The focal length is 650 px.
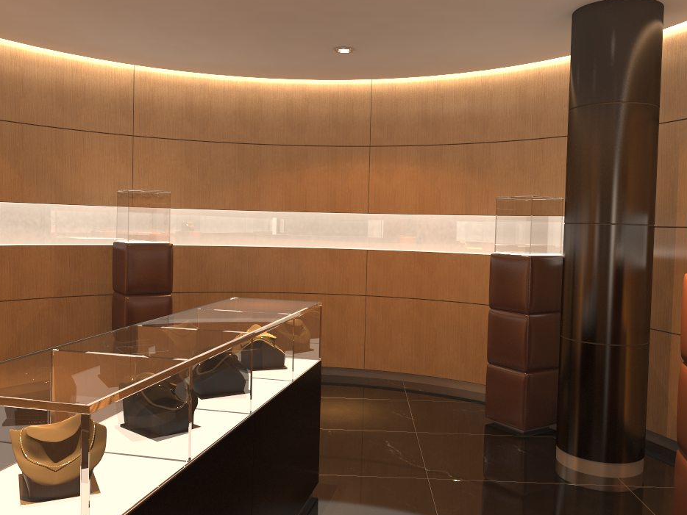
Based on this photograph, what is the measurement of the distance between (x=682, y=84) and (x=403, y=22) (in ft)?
7.25

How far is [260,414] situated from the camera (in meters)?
3.06

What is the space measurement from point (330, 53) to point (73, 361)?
4.47 metres

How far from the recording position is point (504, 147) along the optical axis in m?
6.55

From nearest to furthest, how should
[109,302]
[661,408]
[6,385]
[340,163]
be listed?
[6,385] < [661,408] < [109,302] < [340,163]

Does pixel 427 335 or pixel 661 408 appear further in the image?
pixel 427 335

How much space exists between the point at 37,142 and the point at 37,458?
5.18 meters

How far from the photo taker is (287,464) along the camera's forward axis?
3.51 m

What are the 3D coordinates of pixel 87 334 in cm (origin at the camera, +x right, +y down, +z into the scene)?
(-261, 79, 666)

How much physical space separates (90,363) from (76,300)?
185 inches

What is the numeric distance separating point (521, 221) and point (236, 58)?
312 cm

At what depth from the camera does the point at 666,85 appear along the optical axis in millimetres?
5182

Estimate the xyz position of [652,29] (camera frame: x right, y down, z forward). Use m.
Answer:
(2.12, -1.56, 4.45)

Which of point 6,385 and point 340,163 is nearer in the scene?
point 6,385

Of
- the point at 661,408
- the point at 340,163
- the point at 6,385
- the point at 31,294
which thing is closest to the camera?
the point at 6,385

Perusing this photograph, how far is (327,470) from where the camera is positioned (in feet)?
15.0

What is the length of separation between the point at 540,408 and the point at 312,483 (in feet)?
7.77

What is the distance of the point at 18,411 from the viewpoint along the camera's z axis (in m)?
1.78

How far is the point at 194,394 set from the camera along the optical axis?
2.36 m

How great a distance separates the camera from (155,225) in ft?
20.3

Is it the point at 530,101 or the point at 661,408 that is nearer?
the point at 661,408

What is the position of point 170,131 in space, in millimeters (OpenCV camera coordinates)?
(-1863, -1361, 6992)

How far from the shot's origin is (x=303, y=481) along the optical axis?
385cm
